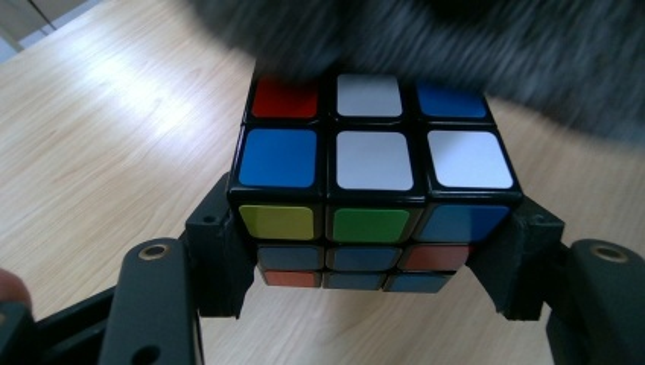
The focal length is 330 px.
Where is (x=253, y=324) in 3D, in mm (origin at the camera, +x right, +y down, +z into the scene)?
(-33, 68, 156)

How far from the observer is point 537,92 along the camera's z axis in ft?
0.297

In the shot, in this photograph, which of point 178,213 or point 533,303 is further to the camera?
point 178,213

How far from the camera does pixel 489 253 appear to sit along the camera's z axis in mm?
81

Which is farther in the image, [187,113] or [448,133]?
[187,113]

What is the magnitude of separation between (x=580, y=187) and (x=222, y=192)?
0.566 feet

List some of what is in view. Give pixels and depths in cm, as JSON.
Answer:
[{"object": "puzzle cube", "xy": [373, 163], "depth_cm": 7.3}]

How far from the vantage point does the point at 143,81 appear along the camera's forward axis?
29.1 cm

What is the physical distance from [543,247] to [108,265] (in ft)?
0.697

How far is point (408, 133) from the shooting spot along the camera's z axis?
77mm

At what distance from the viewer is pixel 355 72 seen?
8.7 cm

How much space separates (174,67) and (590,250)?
0.317m

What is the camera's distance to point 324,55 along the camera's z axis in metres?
0.085

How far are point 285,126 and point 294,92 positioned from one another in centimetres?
1.2

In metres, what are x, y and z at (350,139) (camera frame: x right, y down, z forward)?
(0.007, -0.010, 0.077)

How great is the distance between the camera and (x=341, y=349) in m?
0.143

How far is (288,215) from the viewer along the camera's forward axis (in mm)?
74

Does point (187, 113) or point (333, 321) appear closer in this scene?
point (333, 321)
